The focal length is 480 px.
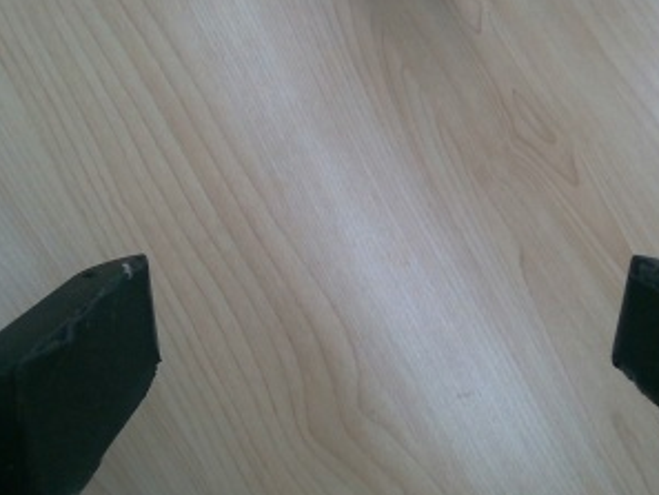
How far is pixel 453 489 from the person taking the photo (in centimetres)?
22.1

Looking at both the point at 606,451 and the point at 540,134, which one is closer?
the point at 606,451

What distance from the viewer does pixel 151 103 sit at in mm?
238

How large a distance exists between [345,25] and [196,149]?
104mm

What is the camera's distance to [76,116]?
23.4cm

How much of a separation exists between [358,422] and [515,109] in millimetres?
181

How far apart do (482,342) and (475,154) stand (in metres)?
0.097

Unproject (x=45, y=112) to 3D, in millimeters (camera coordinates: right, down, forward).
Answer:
(-136, -65, 233)

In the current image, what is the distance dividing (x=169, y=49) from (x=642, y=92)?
0.851 feet

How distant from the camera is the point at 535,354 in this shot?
0.771ft

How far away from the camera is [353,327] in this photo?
0.229 metres

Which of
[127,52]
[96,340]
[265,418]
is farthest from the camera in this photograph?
[127,52]

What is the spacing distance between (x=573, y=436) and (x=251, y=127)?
218 millimetres

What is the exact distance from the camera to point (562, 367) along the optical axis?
0.235 meters

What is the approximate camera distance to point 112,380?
7.4 centimetres

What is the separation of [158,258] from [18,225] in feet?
0.212

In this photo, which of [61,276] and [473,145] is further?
[473,145]

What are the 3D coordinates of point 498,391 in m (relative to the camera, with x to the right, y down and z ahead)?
(0.081, 0.069, 0.230)

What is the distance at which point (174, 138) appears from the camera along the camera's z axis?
236 mm

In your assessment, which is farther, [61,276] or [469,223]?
[469,223]

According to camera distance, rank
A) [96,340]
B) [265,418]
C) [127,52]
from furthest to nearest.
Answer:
1. [127,52]
2. [265,418]
3. [96,340]

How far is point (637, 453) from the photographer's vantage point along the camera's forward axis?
232 millimetres

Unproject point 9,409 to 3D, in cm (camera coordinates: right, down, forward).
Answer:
(-3.7, 1.9, 5.6)
